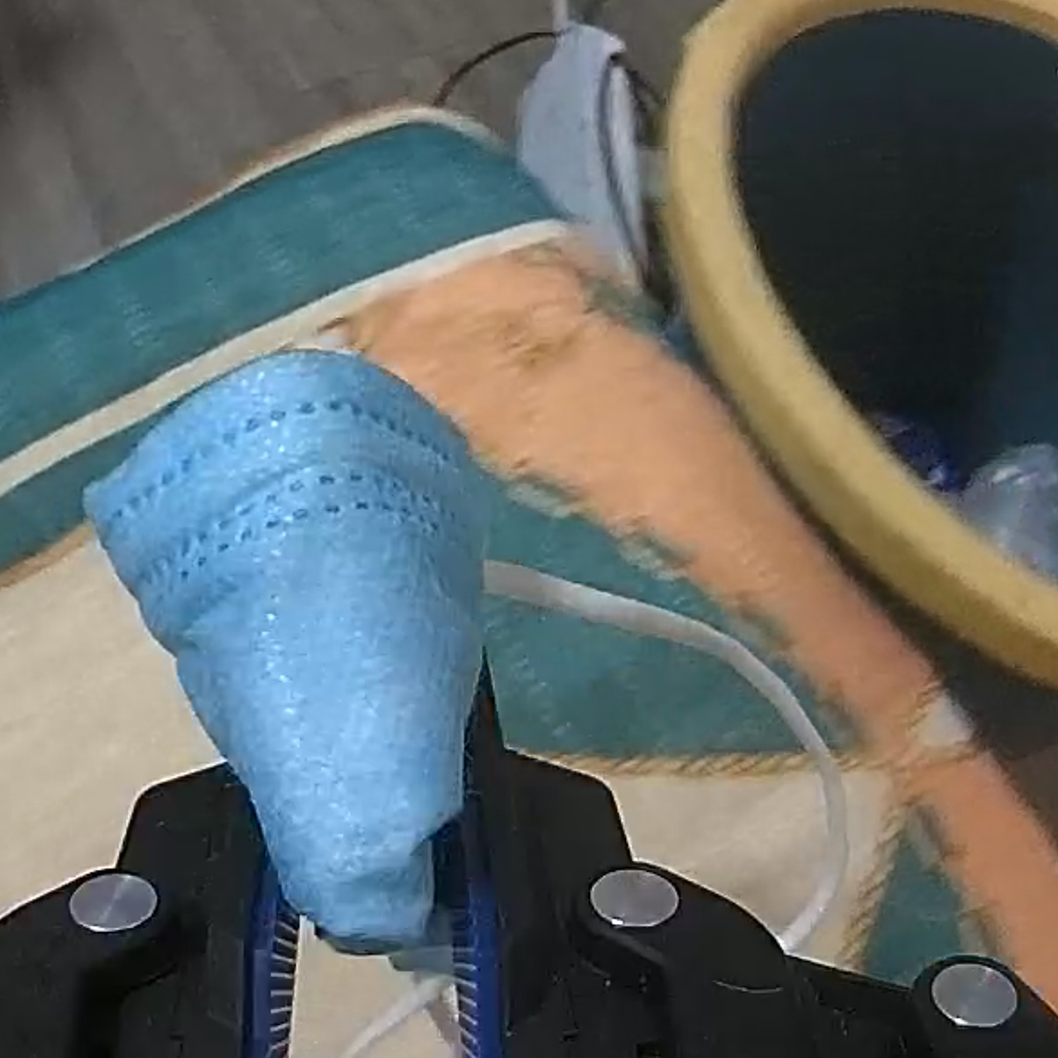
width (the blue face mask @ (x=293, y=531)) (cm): 2.7
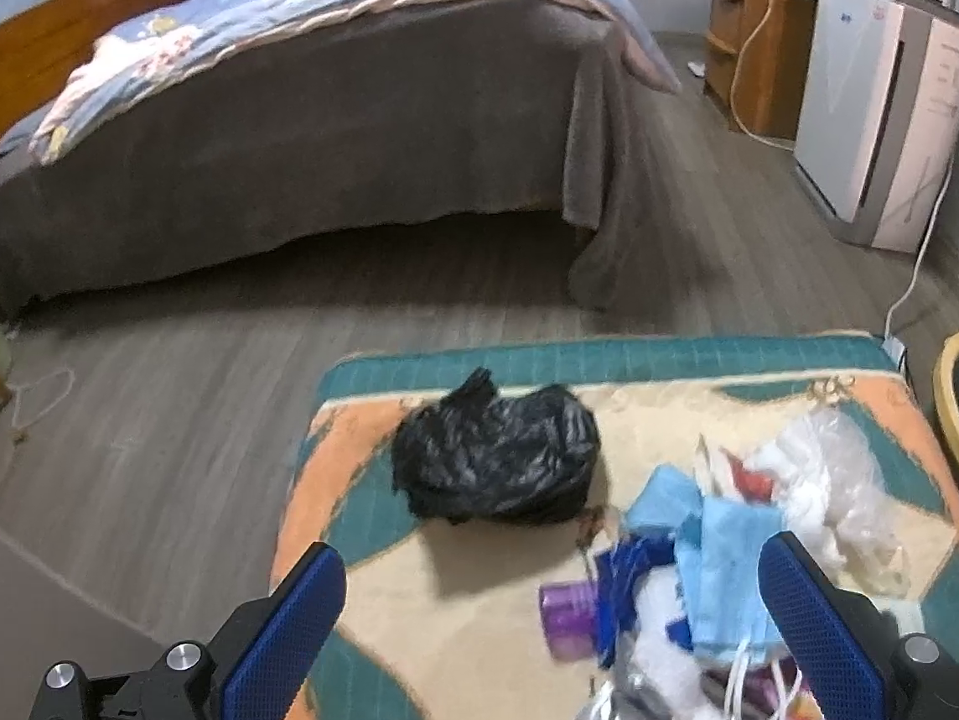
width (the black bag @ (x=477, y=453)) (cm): 13.6
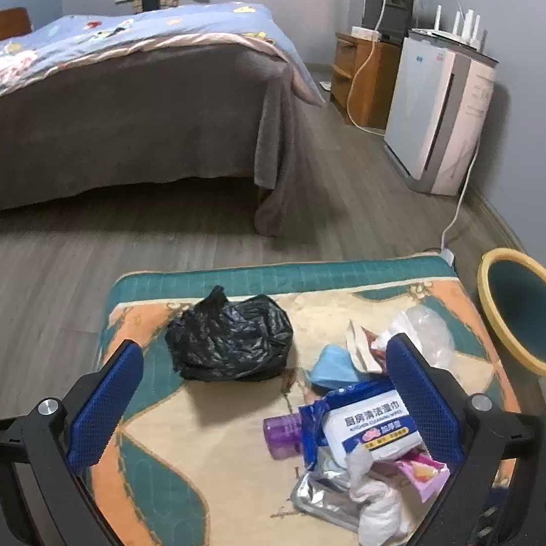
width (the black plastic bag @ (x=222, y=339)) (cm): 13.9
